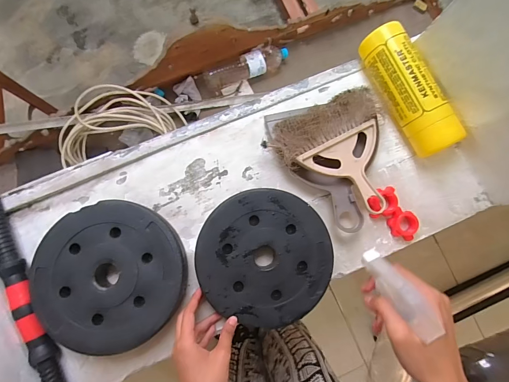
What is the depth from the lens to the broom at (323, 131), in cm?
45.4
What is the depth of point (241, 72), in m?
1.11
